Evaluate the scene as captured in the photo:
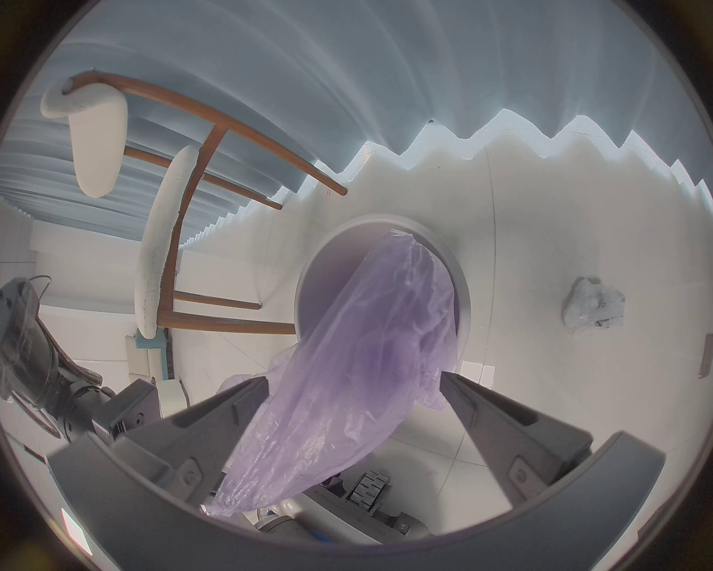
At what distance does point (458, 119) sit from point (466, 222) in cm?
23.1

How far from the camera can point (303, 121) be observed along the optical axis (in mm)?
357

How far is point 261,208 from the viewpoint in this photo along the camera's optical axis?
2.746 ft

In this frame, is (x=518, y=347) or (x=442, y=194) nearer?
(x=518, y=347)

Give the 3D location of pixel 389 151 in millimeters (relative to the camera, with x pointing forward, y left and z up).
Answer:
(480, -96, 381)

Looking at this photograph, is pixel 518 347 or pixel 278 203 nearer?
pixel 518 347

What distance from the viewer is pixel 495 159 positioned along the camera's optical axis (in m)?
0.320

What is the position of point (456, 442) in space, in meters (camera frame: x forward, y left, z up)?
(0.322, -0.223, -0.349)

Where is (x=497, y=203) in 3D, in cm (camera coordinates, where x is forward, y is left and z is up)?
(32.3, -29.1, 16.8)

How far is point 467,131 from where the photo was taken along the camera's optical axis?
1.036ft

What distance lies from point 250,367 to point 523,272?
3.298ft

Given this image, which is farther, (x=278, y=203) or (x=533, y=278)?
(x=278, y=203)

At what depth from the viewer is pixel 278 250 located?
0.727 meters

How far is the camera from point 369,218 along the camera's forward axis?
0.227 m

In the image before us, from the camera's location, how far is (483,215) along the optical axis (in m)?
0.340

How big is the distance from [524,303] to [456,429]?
300mm

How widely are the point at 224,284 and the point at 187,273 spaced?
3.560 ft

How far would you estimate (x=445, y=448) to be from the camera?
0.332m

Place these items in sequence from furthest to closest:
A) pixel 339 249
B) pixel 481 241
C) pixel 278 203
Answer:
pixel 278 203
pixel 481 241
pixel 339 249

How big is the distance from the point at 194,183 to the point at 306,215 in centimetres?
40.6

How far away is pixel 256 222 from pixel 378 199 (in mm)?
658

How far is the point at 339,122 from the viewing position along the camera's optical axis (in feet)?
1.330

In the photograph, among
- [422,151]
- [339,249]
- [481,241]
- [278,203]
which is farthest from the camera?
[278,203]
